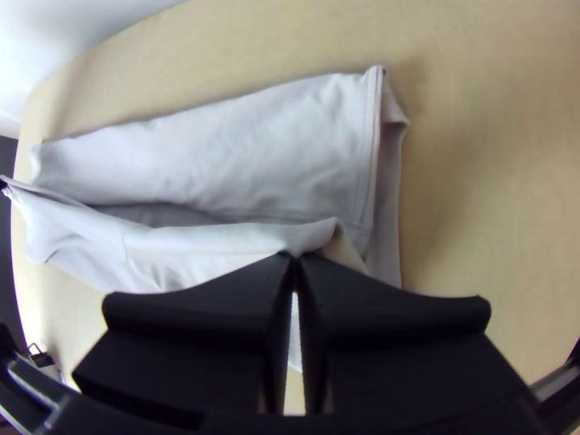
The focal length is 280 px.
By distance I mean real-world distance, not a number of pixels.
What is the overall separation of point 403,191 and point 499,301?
117 millimetres

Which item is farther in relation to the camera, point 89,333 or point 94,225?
point 89,333

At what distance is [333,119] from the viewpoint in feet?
0.558

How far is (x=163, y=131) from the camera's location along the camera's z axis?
217 millimetres

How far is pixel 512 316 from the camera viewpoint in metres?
0.152

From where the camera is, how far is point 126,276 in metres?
0.246

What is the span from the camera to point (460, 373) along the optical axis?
32mm

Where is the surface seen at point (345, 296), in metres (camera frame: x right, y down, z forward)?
(0.012, 0.017, 0.057)

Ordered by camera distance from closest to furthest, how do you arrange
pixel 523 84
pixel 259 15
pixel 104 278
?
1. pixel 523 84
2. pixel 259 15
3. pixel 104 278

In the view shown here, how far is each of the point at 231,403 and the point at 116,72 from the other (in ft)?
1.353

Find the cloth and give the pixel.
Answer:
(225,242)

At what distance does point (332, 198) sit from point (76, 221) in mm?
288

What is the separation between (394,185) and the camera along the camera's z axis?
0.180 m

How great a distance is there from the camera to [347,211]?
171 millimetres

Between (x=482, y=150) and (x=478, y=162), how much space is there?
0.010 m

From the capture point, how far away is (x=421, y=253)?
178 mm

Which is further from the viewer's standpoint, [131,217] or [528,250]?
[131,217]

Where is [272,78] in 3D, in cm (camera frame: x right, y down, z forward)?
(-1.5, -11.7, 21.3)
